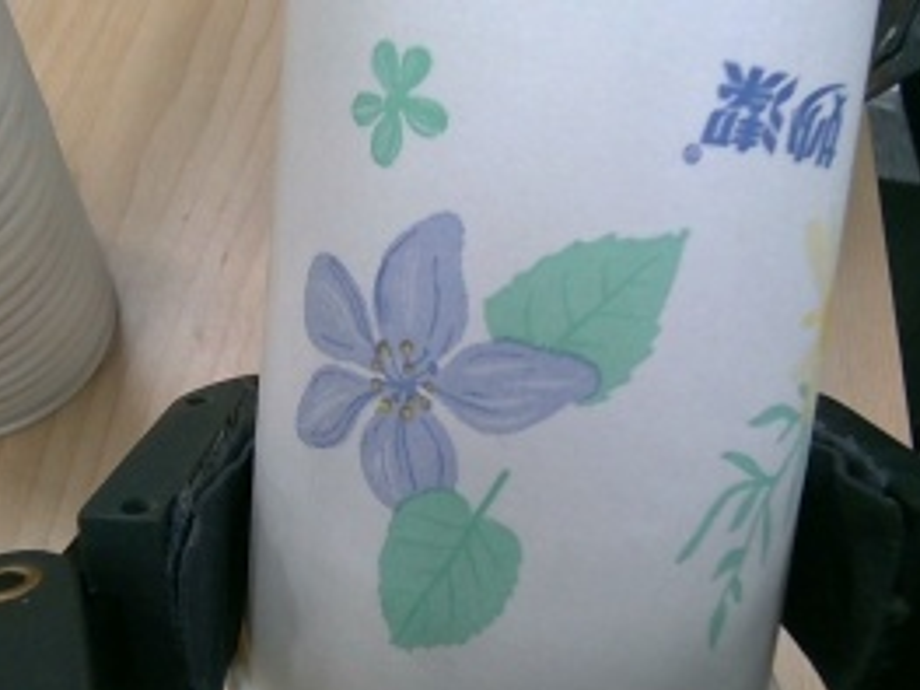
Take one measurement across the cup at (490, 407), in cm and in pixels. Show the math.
Physical size ≈ 5.2 cm
Edges: (263, 388), (807, 434)
Size in the image = √((807 - 263)² + (434 - 388)²) = 546 px
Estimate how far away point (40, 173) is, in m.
0.145
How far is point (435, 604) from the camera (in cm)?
6.8
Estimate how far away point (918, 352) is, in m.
0.246
